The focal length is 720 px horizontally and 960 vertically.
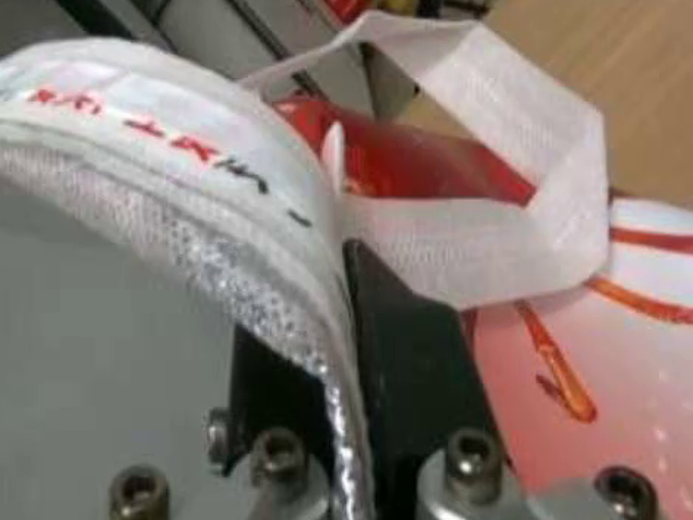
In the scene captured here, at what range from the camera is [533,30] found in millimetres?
597

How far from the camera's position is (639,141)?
18.04 inches

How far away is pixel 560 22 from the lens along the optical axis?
1.877 ft

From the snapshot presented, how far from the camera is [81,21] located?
1242 millimetres

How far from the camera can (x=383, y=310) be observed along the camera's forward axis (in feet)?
0.400

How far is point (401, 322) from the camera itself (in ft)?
0.395

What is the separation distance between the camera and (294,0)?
2140mm

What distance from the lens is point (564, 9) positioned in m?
0.575

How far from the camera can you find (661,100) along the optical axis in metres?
0.460
